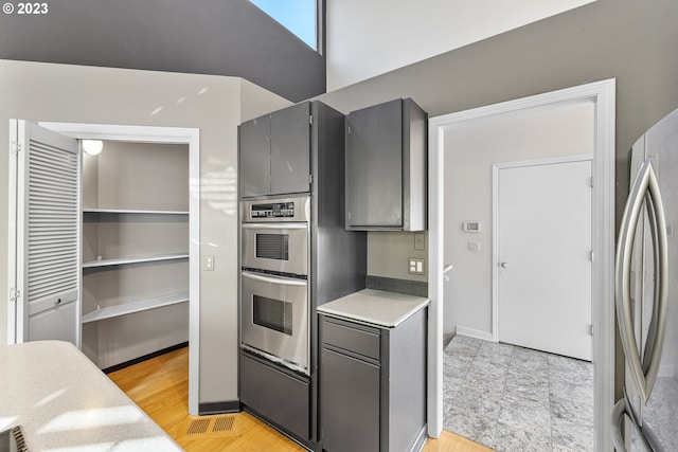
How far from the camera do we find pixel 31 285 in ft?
5.96

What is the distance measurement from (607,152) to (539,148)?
6.33 ft

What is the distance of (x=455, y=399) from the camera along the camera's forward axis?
7.89 feet

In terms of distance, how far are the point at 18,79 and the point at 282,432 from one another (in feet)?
10.0

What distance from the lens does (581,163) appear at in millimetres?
2979

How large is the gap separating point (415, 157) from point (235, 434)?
7.32 feet

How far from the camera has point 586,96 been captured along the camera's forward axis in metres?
1.54

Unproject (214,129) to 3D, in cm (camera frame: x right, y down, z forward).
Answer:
(-96, -75, 228)

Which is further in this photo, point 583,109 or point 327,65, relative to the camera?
point 327,65

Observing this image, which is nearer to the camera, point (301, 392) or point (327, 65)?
point (301, 392)

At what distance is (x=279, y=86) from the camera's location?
3.69m

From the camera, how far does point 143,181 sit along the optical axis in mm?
3121

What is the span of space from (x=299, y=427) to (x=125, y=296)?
227 cm

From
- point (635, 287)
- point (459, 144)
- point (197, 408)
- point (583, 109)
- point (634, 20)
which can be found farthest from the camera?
point (459, 144)

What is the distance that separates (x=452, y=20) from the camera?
314 cm

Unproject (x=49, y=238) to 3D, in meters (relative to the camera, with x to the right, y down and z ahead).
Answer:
(-1.91, 0.08, 1.94)

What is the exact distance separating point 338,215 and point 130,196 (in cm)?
240

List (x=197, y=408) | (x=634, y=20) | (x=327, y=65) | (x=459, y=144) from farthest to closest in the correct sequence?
(x=327, y=65) → (x=459, y=144) → (x=197, y=408) → (x=634, y=20)

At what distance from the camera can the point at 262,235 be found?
212 centimetres

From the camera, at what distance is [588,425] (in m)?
2.08

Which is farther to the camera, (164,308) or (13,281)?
(164,308)

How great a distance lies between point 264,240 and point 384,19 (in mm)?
3197

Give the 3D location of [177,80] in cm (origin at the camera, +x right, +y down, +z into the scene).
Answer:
(-124, -111, 226)
